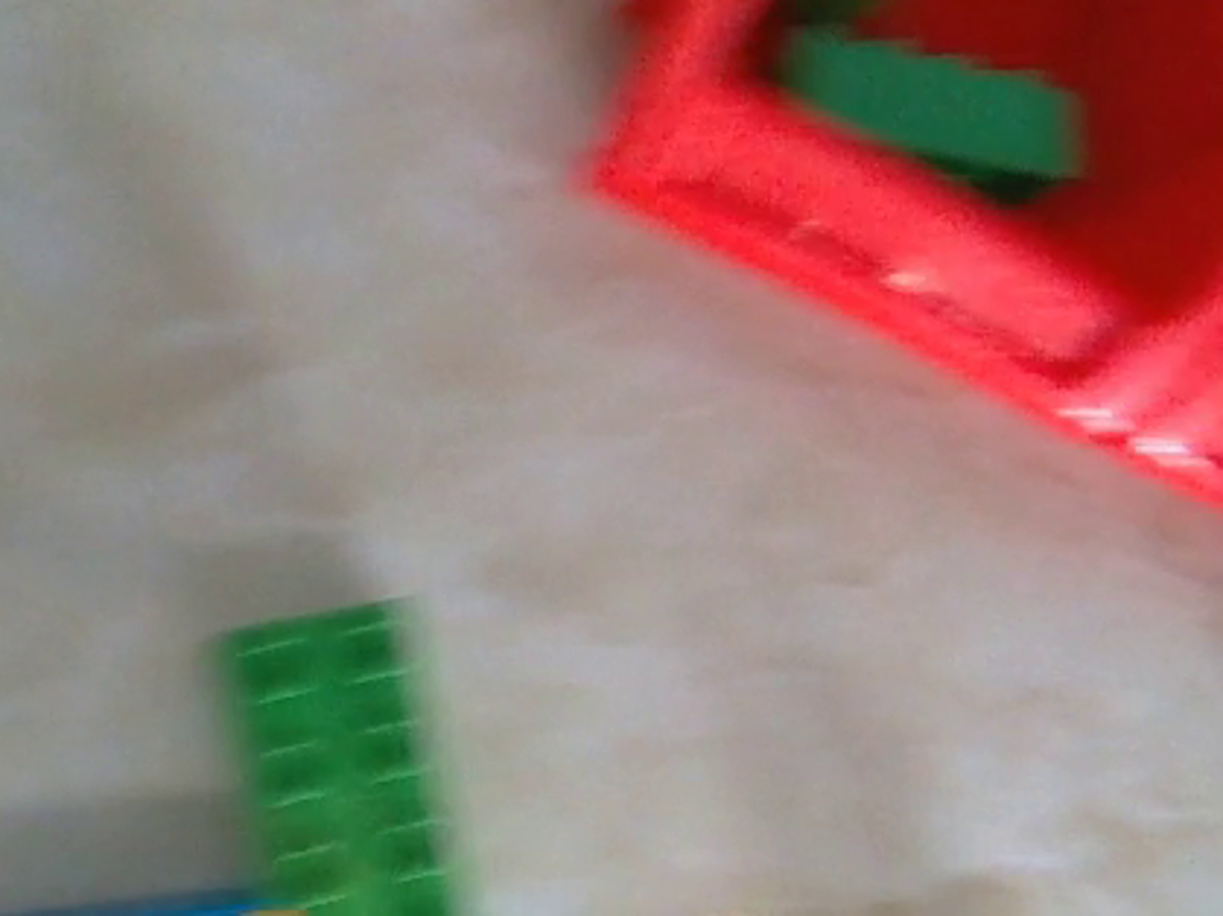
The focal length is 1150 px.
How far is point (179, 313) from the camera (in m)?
0.205
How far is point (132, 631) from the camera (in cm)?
19.5
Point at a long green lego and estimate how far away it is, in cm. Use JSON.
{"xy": [319, 687], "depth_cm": 18.2}
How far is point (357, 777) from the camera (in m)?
0.182
